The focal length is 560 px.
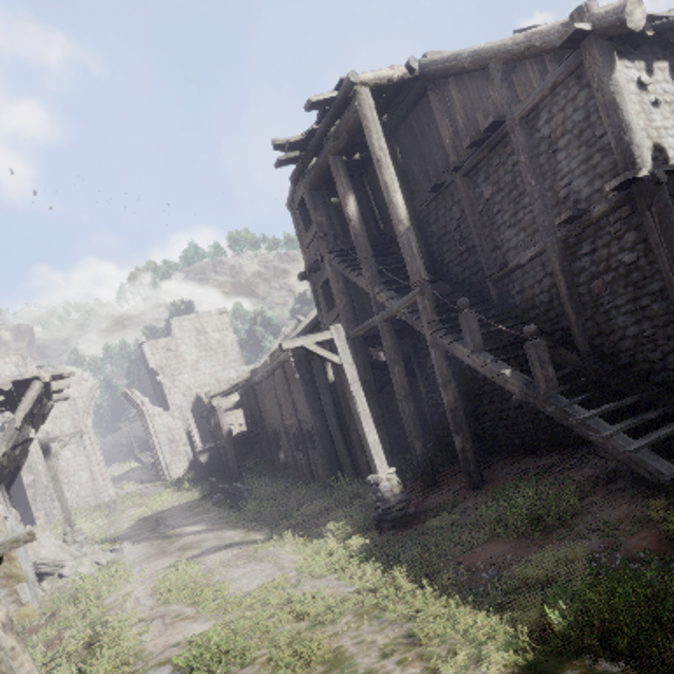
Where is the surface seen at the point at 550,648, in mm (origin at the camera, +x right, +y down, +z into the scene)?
(1995, 2915, 4696)

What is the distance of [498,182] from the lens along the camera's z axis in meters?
13.9

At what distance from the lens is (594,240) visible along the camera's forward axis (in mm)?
11309

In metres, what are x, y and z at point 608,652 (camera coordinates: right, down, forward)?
(2.35, 2.73, 4.29)

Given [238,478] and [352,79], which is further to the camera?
[238,478]

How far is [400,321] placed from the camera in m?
18.7

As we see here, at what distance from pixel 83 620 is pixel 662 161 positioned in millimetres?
15466

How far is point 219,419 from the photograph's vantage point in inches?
1204

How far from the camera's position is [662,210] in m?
9.80

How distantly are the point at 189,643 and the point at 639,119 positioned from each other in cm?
1215

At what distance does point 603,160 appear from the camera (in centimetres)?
1091

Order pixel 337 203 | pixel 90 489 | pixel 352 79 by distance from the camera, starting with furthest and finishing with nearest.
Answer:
pixel 90 489, pixel 337 203, pixel 352 79

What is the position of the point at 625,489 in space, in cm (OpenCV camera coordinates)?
(499, 261, 882)

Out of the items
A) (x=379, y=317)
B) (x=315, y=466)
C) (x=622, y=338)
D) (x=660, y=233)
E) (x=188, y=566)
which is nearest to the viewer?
(x=660, y=233)

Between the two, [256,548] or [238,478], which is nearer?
[256,548]

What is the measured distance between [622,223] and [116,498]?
118 feet

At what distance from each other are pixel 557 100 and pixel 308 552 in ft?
35.2

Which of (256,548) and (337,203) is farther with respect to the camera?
(337,203)

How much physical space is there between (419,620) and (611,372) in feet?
23.1

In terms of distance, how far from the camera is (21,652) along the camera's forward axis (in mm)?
6766

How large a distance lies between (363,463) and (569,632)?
49.1 ft

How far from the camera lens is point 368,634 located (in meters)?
6.59

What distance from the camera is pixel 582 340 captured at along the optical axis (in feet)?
38.8
